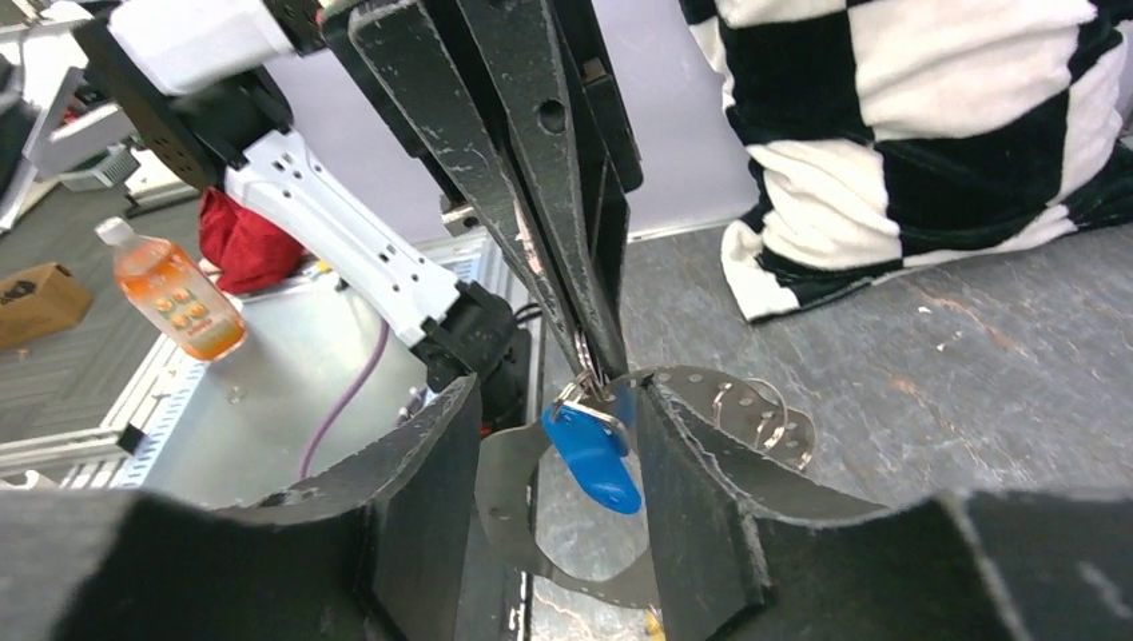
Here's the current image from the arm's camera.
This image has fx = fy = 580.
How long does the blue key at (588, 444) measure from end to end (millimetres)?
40 mm
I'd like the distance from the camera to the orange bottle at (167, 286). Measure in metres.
0.683 m
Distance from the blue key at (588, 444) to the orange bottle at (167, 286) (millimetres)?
707 mm
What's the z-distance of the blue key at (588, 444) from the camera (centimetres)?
16.9 cm
